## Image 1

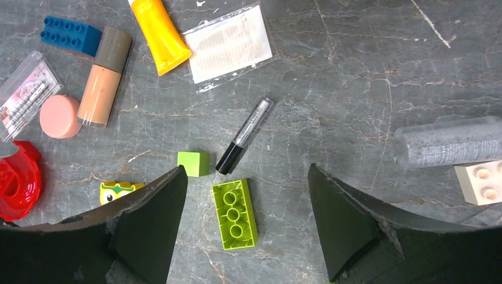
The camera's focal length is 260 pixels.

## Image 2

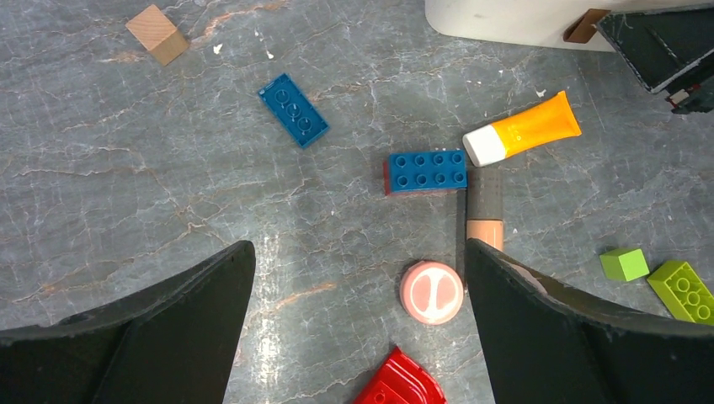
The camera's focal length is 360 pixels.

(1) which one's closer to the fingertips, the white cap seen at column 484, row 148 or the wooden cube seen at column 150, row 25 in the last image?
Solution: the white cap
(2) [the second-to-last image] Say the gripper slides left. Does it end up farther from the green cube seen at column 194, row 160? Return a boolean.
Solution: false
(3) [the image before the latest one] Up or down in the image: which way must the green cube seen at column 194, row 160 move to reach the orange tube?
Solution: up
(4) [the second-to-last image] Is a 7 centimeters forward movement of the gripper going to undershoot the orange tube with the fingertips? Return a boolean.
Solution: true
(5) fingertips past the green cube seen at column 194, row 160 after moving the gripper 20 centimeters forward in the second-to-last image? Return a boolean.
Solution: true
